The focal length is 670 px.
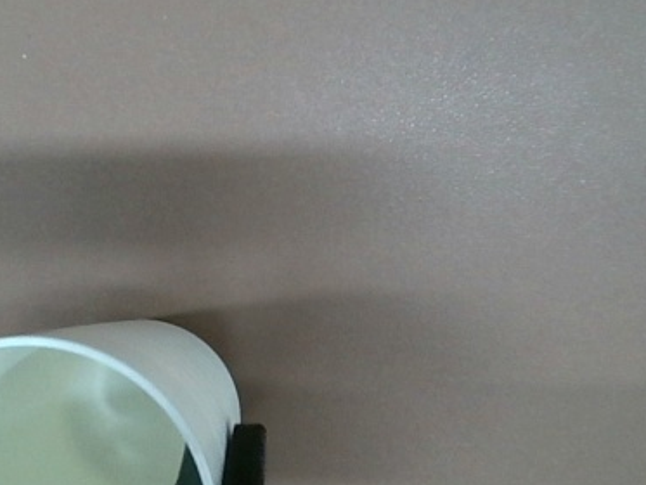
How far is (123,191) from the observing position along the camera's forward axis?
197mm

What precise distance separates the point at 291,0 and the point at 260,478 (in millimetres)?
130

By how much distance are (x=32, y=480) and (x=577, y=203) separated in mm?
173

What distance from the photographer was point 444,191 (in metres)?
0.20

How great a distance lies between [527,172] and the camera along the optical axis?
198 millimetres

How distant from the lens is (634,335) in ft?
0.67

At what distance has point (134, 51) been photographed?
0.630 ft

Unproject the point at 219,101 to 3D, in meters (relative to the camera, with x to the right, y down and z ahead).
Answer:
(-0.031, -0.042, 0.194)

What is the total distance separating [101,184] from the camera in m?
0.20

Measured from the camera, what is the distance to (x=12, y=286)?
20.0 cm

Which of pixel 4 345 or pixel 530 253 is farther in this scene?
pixel 530 253

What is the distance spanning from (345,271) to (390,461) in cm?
6.1

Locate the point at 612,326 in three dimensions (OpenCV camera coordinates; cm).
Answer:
(8.5, 2.5, 20.5)

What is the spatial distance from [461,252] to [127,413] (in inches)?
4.42

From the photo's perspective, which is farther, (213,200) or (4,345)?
(213,200)

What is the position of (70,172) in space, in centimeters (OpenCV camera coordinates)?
(-7.6, -2.1, 19.6)

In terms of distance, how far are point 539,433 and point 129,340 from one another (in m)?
0.13

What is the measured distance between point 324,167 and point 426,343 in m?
0.06

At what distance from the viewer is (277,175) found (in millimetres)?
197

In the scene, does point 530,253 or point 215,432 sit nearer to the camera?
point 215,432

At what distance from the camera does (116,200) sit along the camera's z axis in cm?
19.8
